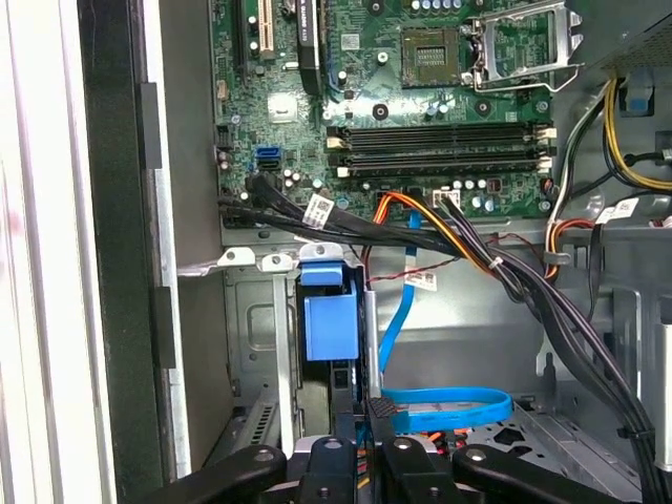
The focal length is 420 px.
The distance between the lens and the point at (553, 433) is 29cm.
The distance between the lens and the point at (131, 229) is 15cm.
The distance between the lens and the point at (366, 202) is 31cm.
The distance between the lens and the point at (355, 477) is 10cm.
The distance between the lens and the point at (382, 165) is 30cm.
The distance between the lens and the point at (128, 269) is 15cm.
